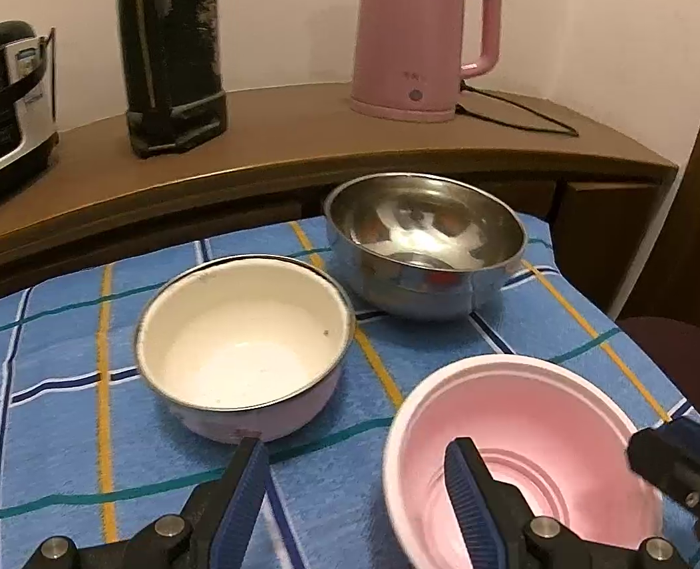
### The spot at pixel [555, 496] and the spot at pixel [476, 506]: which of them is farther from the lens? Reply in plain English.
Comparing the spot at pixel [555, 496] with the spot at pixel [476, 506], the object at greater depth is the spot at pixel [555, 496].

### What distance is there between the spot at pixel [476, 506] and the spot at pixel [476, 259]? Reply in plain English.
Measured in 3D, the distance from the spot at pixel [476, 506] to the spot at pixel [476, 259] is 208 mm.

### Which is more close to camera, the spot at pixel [622, 482] or the spot at pixel [239, 289]? Reply in plain English.
Between the spot at pixel [622, 482] and the spot at pixel [239, 289], the one that comes first in depth is the spot at pixel [622, 482].

### Give me the depth of the spot at pixel [476, 259]. Reply in plain English.
The range from the camera to the spot at pixel [476, 259] is 270 mm.

### Depth to the spot at pixel [203, 345], please. Reply in plain English.
The image puts the spot at pixel [203, 345] at a depth of 217 mm.

### how far away is the spot at pixel [468, 386] from the camera in this shot
Reply in plain English.
The estimated depth of the spot at pixel [468, 386] from the camera is 161 mm.

